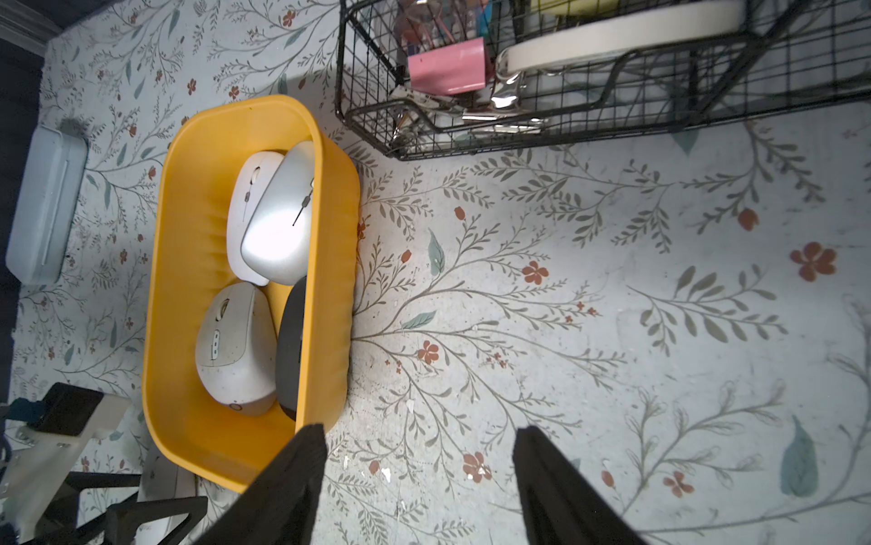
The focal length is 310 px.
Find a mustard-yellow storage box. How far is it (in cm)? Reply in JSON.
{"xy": [219, 443], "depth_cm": 25.1}
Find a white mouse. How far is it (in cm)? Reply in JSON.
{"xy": [237, 334], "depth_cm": 25.7}
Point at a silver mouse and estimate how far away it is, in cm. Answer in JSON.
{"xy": [276, 239], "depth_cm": 24.2}
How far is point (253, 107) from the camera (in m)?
0.218
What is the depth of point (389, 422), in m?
0.235
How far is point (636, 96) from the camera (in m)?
0.179
